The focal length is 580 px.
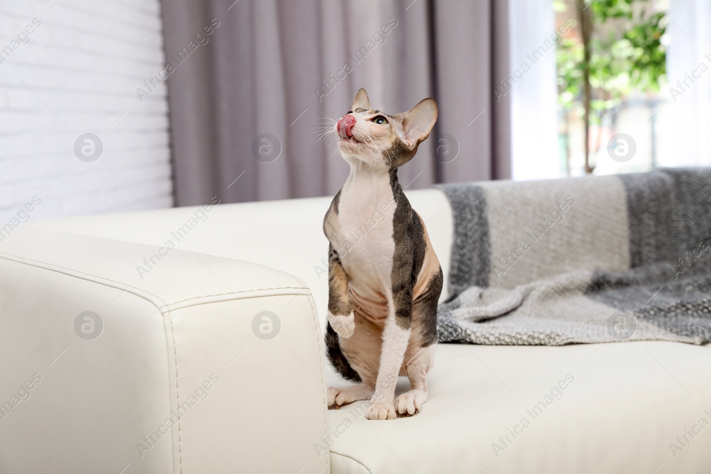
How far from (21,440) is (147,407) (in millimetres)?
474

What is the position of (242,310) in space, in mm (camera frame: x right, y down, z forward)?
(-125, 81, 640)

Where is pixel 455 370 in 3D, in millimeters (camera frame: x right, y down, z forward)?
(188, 252, 1093)

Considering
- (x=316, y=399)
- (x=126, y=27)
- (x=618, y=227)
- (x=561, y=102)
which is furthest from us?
(x=561, y=102)

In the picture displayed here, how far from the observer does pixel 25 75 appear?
1.73 m

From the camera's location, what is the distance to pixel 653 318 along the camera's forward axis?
1379mm

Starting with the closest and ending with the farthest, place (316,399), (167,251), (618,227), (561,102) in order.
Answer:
(316,399) < (167,251) < (618,227) < (561,102)

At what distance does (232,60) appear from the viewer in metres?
2.39

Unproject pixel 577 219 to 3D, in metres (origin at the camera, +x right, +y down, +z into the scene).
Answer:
(0.63, -0.05, 1.64)

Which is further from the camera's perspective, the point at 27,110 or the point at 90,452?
the point at 27,110

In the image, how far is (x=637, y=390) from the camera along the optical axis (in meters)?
0.97

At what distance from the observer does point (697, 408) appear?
100 centimetres

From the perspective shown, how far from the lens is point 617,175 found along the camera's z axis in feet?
5.71

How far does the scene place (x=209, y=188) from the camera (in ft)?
8.15

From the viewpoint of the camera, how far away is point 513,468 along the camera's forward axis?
81 centimetres

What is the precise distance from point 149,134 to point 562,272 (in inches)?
66.2

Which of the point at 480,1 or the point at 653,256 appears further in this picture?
the point at 480,1

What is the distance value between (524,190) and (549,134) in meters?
0.87

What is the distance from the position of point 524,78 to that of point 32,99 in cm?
180

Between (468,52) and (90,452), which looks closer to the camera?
(90,452)

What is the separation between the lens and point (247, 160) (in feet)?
7.96

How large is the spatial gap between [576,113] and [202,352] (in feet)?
8.94

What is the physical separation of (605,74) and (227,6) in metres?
1.73
